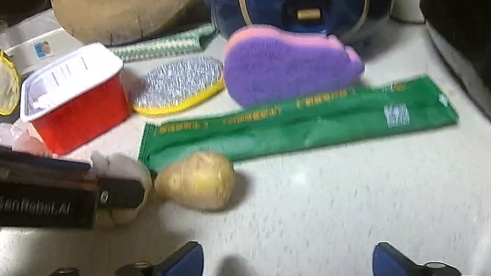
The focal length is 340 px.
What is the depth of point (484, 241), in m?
0.168
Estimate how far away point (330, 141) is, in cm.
23.8
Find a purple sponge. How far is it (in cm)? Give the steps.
Position in the image: (270, 63)
Edges: (286, 32), (298, 97)
Size in the image = √((298 - 286)² + (97 - 32)²) = 66 px
Physical size ≈ 5.2 cm
Depth = focal length × physical size / size in the image = 340 × 5.2 / 66 = 26.8 cm
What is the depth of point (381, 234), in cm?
18.3
